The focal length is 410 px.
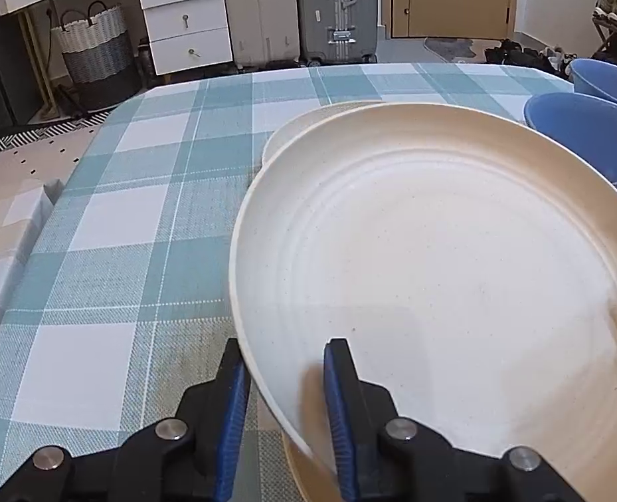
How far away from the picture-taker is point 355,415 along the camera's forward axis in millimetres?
83

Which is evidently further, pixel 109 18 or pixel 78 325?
pixel 109 18

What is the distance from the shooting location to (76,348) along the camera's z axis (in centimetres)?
21.4

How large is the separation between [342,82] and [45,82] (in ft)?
5.61

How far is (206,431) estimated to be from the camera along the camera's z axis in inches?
2.97

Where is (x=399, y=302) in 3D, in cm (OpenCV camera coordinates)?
(3.5, 1.9, 15.1)

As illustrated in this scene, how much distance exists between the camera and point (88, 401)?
0.620ft

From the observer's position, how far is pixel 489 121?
0.646 ft

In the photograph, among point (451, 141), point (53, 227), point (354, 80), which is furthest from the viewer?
point (354, 80)

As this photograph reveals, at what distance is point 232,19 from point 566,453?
178.9cm

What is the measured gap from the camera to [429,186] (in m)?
0.19

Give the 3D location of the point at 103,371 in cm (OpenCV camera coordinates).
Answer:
(-11.5, 6.9, 20.3)

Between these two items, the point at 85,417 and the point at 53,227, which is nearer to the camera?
the point at 85,417

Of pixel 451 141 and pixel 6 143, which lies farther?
pixel 6 143

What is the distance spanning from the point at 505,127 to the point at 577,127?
5.79 inches

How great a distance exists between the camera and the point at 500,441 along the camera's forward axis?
0.12m

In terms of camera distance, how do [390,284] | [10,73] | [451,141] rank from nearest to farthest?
1. [390,284]
2. [451,141]
3. [10,73]

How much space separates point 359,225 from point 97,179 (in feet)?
0.95

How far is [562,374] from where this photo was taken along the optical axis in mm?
131

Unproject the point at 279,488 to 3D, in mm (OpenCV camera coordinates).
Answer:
(-12, 107, 160)

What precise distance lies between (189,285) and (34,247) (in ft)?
0.51

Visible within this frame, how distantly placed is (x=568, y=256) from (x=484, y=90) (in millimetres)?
376

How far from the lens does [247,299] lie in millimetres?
136
